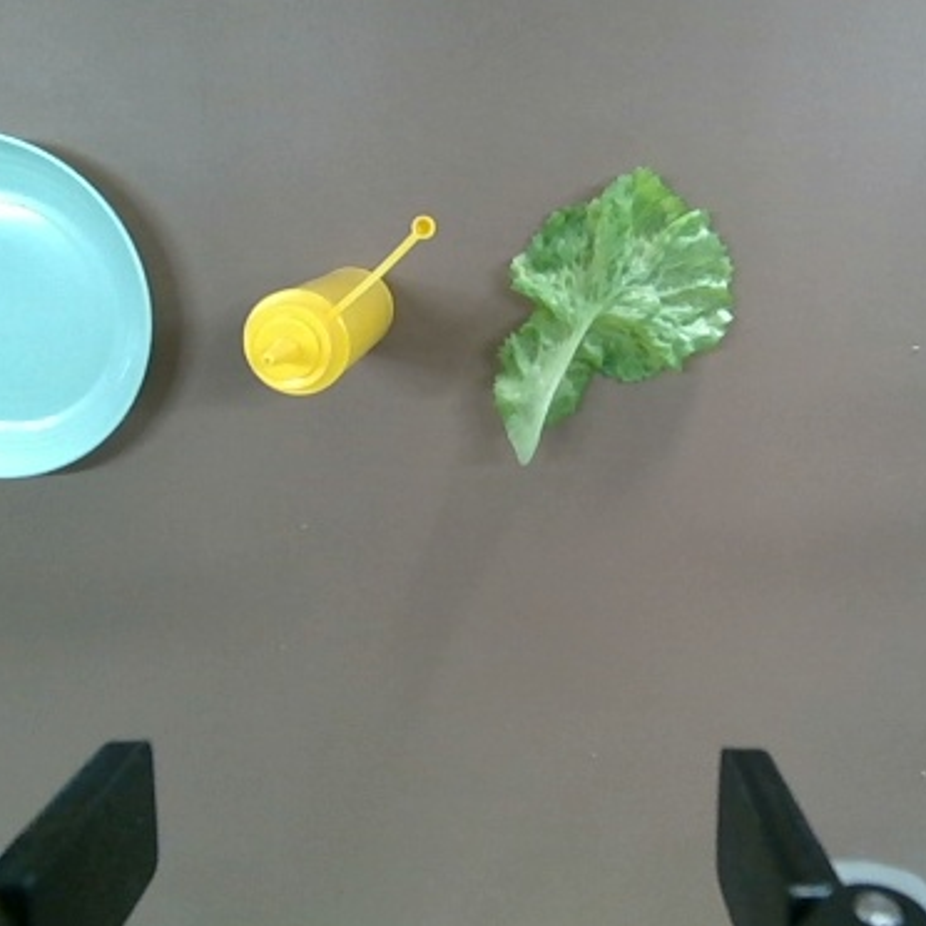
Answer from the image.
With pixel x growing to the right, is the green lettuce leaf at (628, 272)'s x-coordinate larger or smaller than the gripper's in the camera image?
larger
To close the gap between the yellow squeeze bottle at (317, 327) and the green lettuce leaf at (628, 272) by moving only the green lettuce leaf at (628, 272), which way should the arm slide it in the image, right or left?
left
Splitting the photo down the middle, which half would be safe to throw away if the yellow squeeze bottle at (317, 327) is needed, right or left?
right
